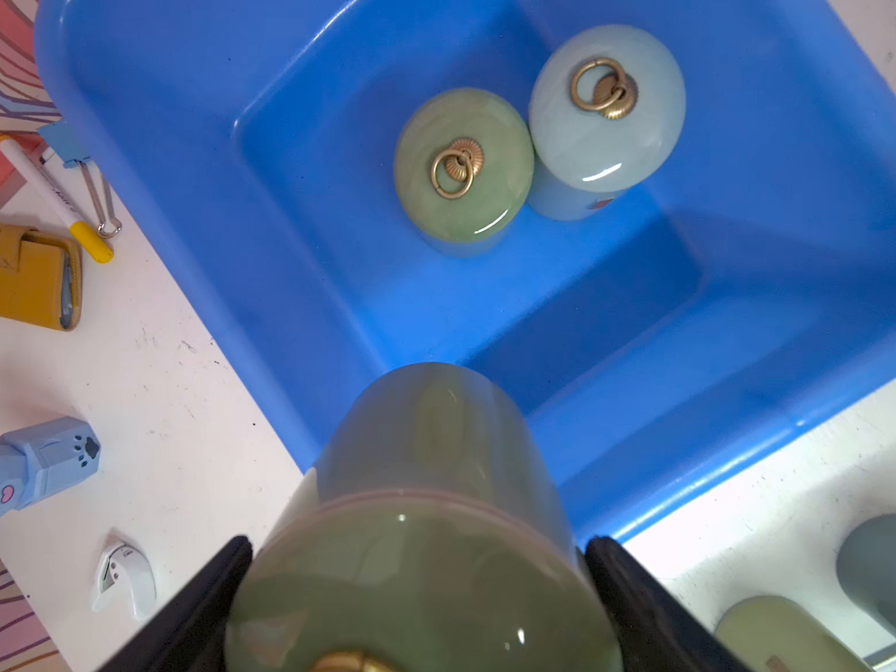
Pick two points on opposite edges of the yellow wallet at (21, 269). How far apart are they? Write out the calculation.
Real size ≈ 8.0 cm
Edges: (10, 319), (32, 228)
Size in the image = √((32 - 10)² + (319 - 228)²) = 94 px
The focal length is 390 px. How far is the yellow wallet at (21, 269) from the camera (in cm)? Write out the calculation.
Depth = focal length × real size / size in the image = 390 × 8.0 / 94 = 33.2 cm
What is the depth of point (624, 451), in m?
0.216
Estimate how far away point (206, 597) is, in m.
0.074
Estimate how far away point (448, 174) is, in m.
0.212
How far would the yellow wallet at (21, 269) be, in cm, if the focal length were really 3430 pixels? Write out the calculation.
Depth = focal length × real size / size in the image = 3430 × 8.0 / 94 = 291.9 cm
